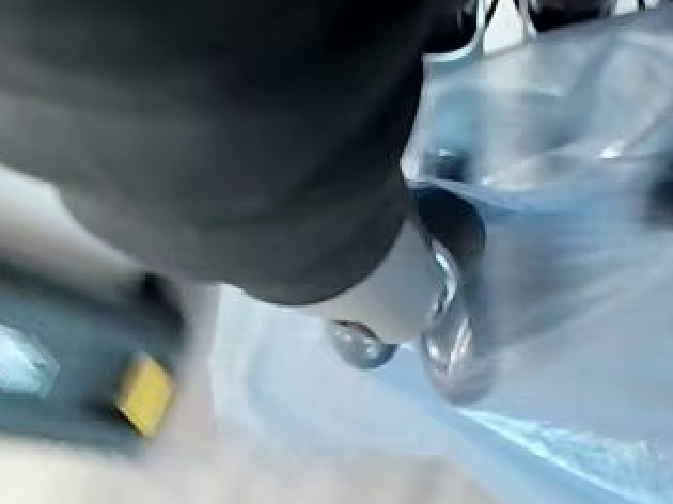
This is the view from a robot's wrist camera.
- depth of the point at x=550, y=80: 11.9 cm
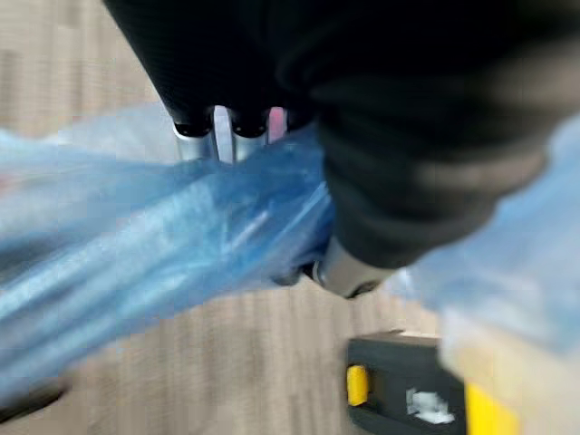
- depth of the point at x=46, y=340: 10.4 cm
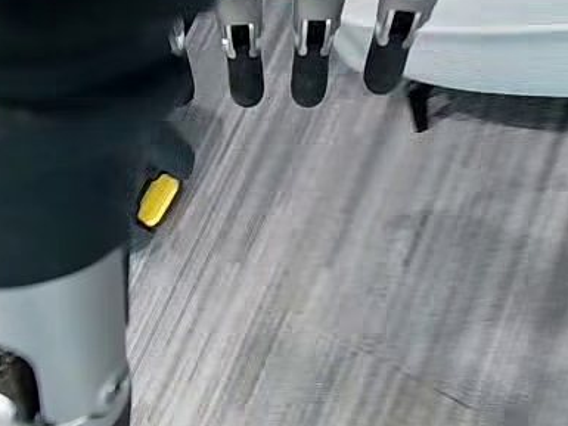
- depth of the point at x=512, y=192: 68.0 cm
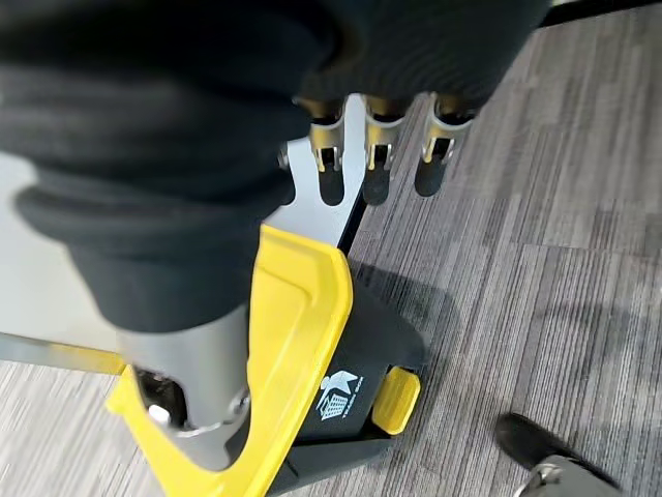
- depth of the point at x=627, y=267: 53.7 cm
